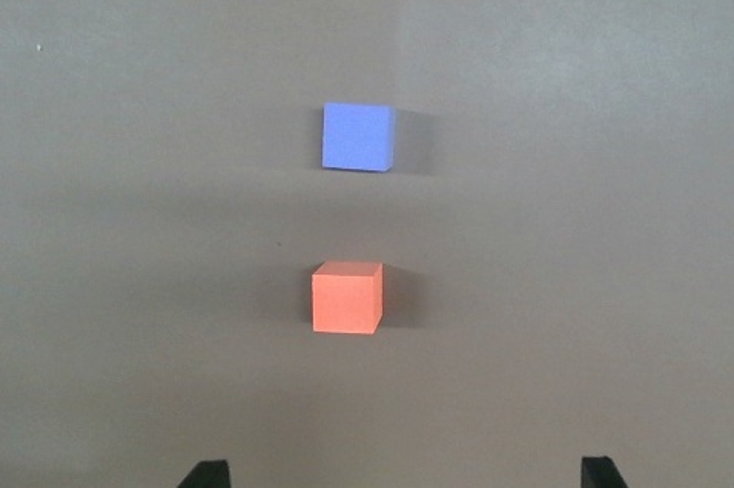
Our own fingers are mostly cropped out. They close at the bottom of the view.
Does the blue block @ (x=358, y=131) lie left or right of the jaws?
left
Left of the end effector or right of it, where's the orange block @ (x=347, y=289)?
left
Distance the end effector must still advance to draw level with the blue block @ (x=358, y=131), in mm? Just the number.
412
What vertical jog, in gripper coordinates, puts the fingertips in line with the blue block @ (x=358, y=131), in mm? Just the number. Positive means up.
127
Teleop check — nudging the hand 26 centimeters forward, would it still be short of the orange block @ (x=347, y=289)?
Yes
